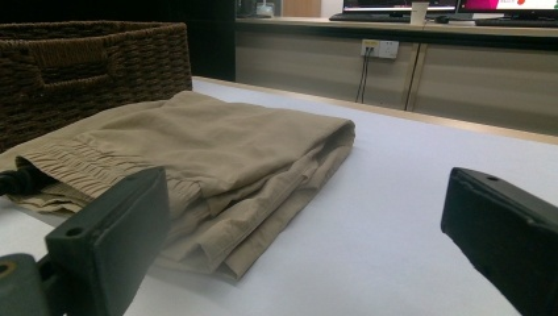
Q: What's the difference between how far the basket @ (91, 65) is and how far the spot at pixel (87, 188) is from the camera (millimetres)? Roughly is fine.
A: 168 millimetres
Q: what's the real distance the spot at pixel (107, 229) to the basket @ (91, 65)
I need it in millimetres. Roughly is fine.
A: 402 millimetres
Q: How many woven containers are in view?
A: There is one woven container in view.
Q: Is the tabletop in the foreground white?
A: Yes, the tabletop in the foreground is white.
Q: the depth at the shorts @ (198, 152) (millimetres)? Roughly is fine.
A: 285 millimetres
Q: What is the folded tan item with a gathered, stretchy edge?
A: It is a folded garment with an elastic waistband, such as trousers or shorts.
